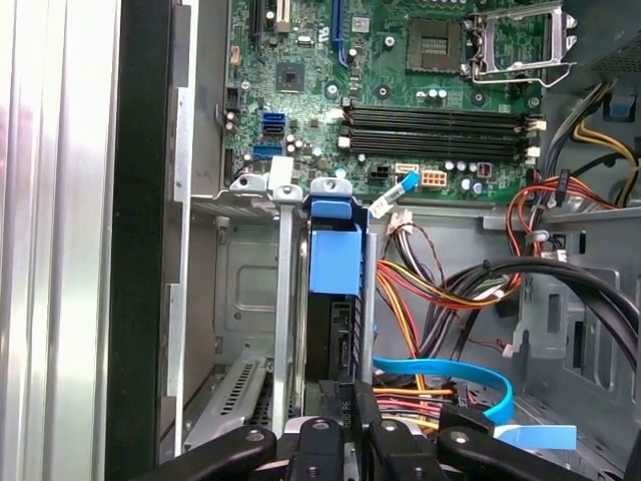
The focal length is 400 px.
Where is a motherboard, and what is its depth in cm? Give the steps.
Location: (357, 89)
Edges: (225, 101), (540, 101)
Apparent size = 540 - 225 = 315 px
Real size ≈ 24.5 cm
Distance from the camera = focal length · real size / apparent size = 400 · 24.5 / 315 = 31.1 cm
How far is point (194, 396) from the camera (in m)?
0.243
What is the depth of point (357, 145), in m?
0.302
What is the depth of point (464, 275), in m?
0.277
